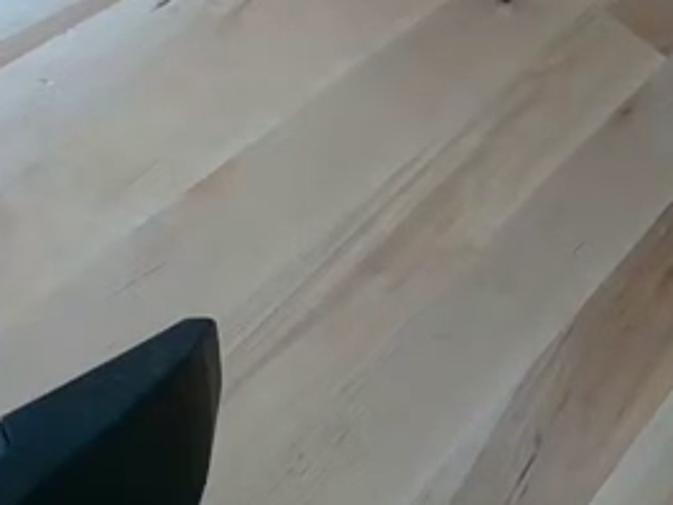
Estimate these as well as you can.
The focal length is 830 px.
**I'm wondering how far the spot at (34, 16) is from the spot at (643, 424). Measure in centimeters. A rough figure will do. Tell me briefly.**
The spot at (643, 424) and the spot at (34, 16) are 28 cm apart.

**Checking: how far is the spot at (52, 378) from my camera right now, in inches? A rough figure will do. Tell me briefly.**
From the viewpoint of this photo, the spot at (52, 378) is 11 in away.

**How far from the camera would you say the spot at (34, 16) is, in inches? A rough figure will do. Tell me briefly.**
The z-distance from the camera to the spot at (34, 16) is 13 in.

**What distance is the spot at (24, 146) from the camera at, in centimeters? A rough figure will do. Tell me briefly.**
Relative to the camera, the spot at (24, 146) sits at a depth of 31 cm.

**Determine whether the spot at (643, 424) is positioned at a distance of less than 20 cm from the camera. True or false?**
False

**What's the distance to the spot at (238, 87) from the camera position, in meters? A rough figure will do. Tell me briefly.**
From where the picture was taken, the spot at (238, 87) is about 0.33 m away.

